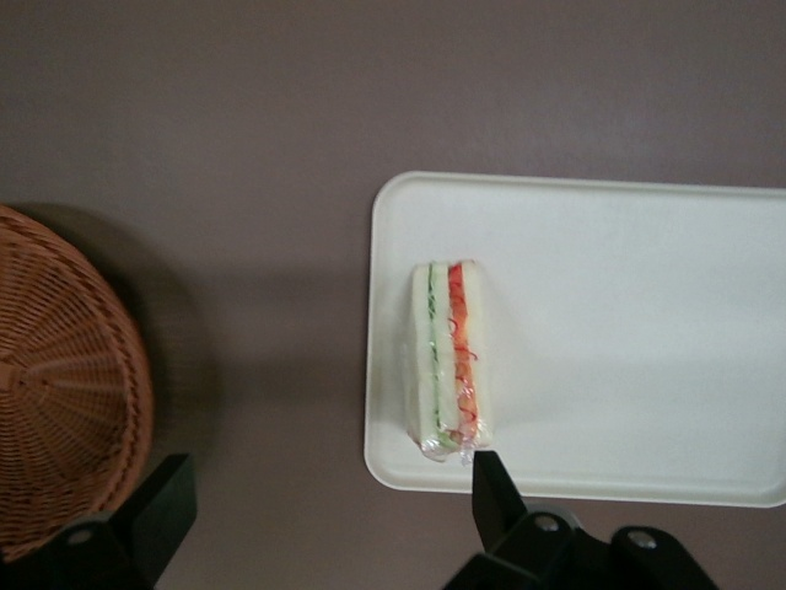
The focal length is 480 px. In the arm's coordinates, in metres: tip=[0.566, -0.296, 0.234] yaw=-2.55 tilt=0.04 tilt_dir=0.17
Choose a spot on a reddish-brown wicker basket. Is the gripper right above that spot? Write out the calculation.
Reddish-brown wicker basket: at (63, 381)
Going straight down, the gripper lands at: (389, 322)
Gap right in the picture ≈ -0.271 m
Gap up in the picture ≈ -0.047 m
Picture right, in the arm's axes = (cos(yaw), sin(yaw)) = (cos(-2.55), sin(-2.55)) = (-0.830, -0.558)
Picture up, in the arm's axes = (-sin(yaw), cos(yaw)) = (0.558, -0.830)
Move = gap right * picture right + gap up * picture up = -0.271 * (-0.830, -0.558) + (-0.047) * (0.558, -0.830) = (0.199, 0.190) m
Target = tip + move = (0.566, -0.296) + (0.199, 0.190) = (0.765, -0.106) m
Distance to move = sqrt(0.199^2 + 0.190^2) = 0.275 m
Lined up (within 0.02 m)? 0.275 >= 0.02, so no
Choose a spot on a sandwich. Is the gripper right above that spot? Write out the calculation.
Sandwich: at (451, 357)
Going straight down, the gripper lands at: (389, 322)
Gap right in the picture ≈ 0.045 m
Gap up in the picture ≈ -0.012 m
Picture right, in the arm's axes = (cos(yaw), sin(yaw)) = (cos(-2.55), sin(-2.55)) = (-0.830, -0.558)
Picture up, in the arm's axes = (-sin(yaw), cos(yaw)) = (0.558, -0.830)
Move = gap right * picture right + gap up * picture up = 0.045 * (-0.830, -0.558) + (-0.012) * (0.558, -0.830) = (-0.044, -0.015) m
Target = tip + move = (0.566, -0.296) + (-0.044, -0.015) = (0.522, -0.311) m
Distance to move = sqrt((-0.044)^2 + (-0.015)^2) = 0.046 m
Lined up (within 0.02 m)? 0.046 >= 0.02, so no
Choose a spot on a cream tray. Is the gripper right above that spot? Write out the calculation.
Cream tray: at (626, 332)
Going straight down, the gripper lands at: (389, 322)
Gap right in the picture ≈ 0.194 m
Gap up in the picture ≈ -0.009 m
Picture right, in the arm's axes = (cos(yaw), sin(yaw)) = (cos(-2.55), sin(-2.55)) = (-0.830, -0.558)
Picture up, in the arm's axes = (-sin(yaw), cos(yaw)) = (0.558, -0.830)
Move = gap right * picture right + gap up * picture up = 0.194 * (-0.830, -0.558) + (-0.009) * (0.558, -0.830) = (-0.166, -0.101) m
Target = tip + move = (0.566, -0.296) + (-0.166, -0.101) = (0.400, -0.397) m
Distance to move = sqrt((-0.166)^2 + (-0.101)^2) = 0.194 m
Lined up (within 0.02 m)? 0.194 >= 0.02, so no
